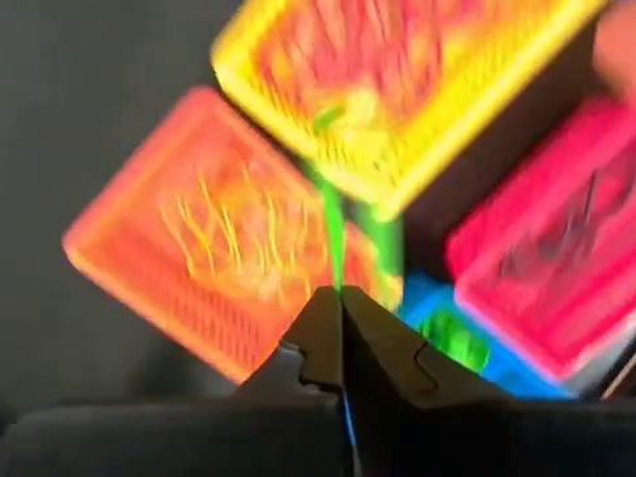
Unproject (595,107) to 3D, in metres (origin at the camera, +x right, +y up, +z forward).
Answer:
(0.170, 0.080, 0.274)

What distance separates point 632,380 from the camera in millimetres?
383

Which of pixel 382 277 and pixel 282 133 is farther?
pixel 382 277

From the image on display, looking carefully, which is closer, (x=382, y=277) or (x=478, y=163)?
(x=382, y=277)

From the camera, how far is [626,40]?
23.7 centimetres

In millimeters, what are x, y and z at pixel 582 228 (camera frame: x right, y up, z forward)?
(186, 7, 315)

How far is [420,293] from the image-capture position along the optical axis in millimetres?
278

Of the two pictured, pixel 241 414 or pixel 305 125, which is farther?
pixel 305 125

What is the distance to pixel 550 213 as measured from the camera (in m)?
0.31

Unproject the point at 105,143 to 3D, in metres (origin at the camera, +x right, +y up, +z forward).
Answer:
(-0.126, 0.056, 0.247)

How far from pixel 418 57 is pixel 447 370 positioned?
0.23 meters

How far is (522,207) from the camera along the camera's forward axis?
25.9cm

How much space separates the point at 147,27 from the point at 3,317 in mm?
213

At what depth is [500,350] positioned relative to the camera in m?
0.28

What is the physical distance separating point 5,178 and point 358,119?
0.21 meters

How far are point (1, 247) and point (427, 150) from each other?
26.5 cm

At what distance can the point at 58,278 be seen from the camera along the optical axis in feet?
0.90

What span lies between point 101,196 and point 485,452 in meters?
0.27

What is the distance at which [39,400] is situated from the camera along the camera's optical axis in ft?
1.01

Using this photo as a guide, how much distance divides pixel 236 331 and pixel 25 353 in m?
0.15

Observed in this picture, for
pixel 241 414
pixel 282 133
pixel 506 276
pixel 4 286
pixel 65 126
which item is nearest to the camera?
pixel 241 414

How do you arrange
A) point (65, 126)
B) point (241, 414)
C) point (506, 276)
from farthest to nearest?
point (506, 276) > point (65, 126) > point (241, 414)

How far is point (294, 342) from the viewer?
7.5 centimetres
